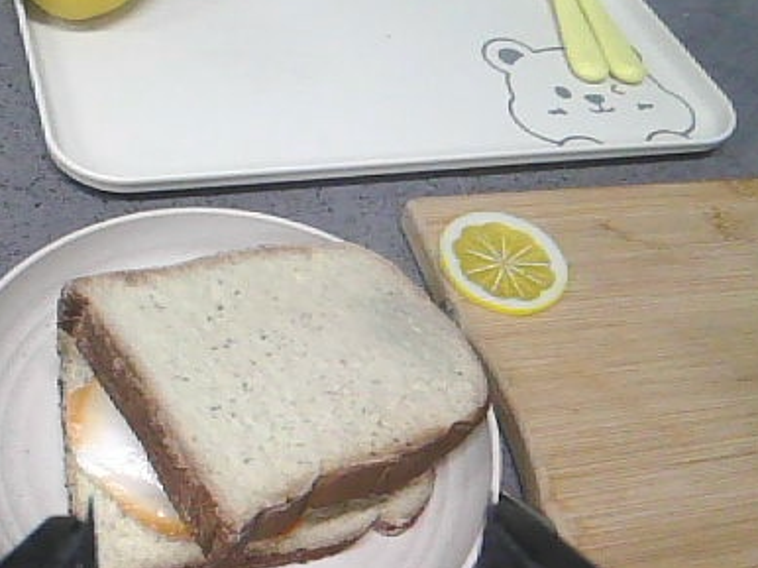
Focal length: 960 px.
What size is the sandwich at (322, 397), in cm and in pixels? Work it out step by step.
Physical size: about 15.3 cm
Opposite edges: (63, 441), (483, 370)
Apparent size = sqrt((483 - 63)^2 + (441 - 370)^2) = 426 px
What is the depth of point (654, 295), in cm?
43.0
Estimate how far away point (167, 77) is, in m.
0.487
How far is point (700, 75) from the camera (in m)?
0.558
